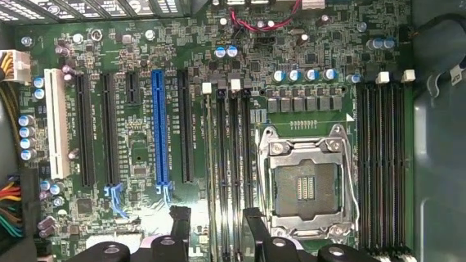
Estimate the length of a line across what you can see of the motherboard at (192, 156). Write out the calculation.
Actual span ~ 30.8 cm
Edges: (40, 178), (412, 126)
Span in pixels = sqrt((412 - 40)**2 + (178 - 126)**2) = 376 px
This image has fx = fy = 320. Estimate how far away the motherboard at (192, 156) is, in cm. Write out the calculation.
Depth = focal length * actual span / span in pixels = 320 * 30.8 / 376 = 26.2 cm
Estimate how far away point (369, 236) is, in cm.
26.4
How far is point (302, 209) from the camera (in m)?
0.263
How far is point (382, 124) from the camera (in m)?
0.261
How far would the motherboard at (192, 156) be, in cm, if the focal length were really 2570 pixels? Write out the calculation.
Depth = focal length * actual span / span in pixels = 2570 * 30.8 / 376 = 210.5 cm
